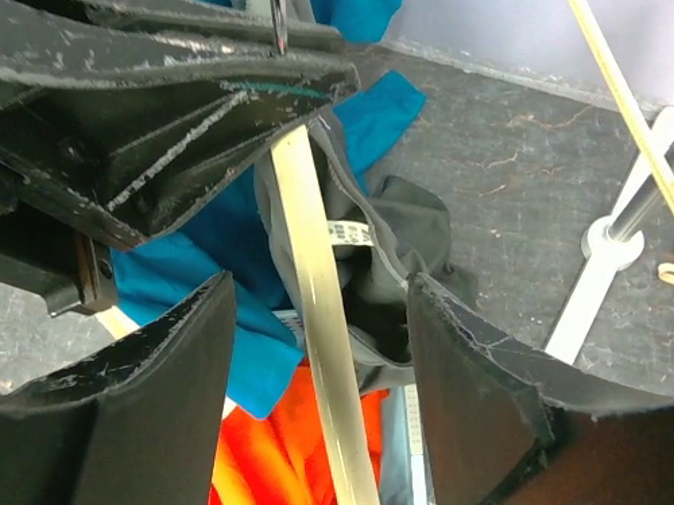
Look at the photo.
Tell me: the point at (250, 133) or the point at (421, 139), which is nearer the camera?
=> Measured from the camera, the closer of the point at (250, 133) and the point at (421, 139) is the point at (250, 133).
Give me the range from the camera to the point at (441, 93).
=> The point at (441, 93) sits 703 millimeters from the camera.
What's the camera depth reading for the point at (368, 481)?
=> The point at (368, 481) lies at roughly 156 millimeters from the camera.
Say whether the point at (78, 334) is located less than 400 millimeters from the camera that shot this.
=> No.
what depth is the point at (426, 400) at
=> Seen from the camera, the point at (426, 400) lies at a depth of 118 millimeters.
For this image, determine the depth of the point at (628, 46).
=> Seen from the camera, the point at (628, 46) lies at a depth of 571 millimeters.
